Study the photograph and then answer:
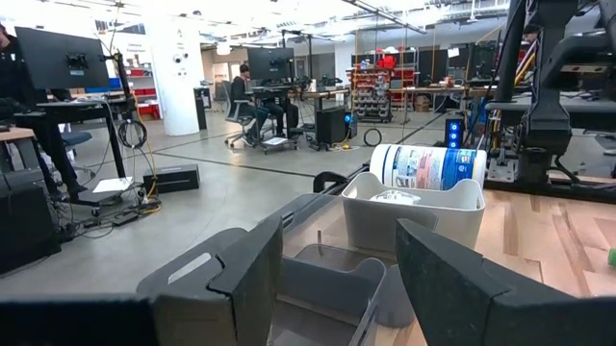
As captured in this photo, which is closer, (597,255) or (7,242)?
(597,255)

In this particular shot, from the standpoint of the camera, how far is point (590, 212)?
0.40 meters

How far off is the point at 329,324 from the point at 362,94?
4114mm

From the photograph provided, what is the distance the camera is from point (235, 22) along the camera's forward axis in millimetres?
4423

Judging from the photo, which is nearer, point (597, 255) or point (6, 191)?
point (597, 255)

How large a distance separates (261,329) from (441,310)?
45mm

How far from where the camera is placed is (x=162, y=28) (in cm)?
390.2

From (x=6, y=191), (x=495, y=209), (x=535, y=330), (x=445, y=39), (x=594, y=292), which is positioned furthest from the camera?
(x=445, y=39)

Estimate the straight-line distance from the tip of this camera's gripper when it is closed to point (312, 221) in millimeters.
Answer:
327

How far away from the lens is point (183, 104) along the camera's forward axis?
13.822 feet

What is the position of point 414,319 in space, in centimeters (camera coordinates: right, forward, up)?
(9.0, 27.0, -12.5)

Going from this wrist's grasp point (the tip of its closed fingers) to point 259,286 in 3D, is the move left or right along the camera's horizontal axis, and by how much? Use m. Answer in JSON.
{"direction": "left", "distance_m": 0.023}

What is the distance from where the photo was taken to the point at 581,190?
44.7 cm

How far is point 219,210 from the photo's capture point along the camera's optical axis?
2.15 metres

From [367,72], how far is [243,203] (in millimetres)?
2746

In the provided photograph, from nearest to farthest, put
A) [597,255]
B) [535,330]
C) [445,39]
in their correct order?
[535,330], [597,255], [445,39]

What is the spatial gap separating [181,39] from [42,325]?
4734 mm

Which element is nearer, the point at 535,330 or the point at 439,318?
the point at 535,330

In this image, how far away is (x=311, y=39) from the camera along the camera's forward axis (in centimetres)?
438.1

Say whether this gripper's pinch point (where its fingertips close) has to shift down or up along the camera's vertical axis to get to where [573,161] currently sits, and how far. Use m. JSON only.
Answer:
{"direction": "up", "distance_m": 0.045}

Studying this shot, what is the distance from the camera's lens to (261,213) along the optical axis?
81.38 inches

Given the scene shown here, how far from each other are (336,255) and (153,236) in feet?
6.12

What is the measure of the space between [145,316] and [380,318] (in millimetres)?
275

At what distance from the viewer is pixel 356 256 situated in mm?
356

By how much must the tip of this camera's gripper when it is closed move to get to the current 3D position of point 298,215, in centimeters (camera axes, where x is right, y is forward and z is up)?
(-2.7, 32.9, -3.6)

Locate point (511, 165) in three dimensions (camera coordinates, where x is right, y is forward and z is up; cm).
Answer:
(35.3, 54.3, 1.9)

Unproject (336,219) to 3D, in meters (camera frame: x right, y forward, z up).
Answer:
(0.036, 0.432, -0.060)
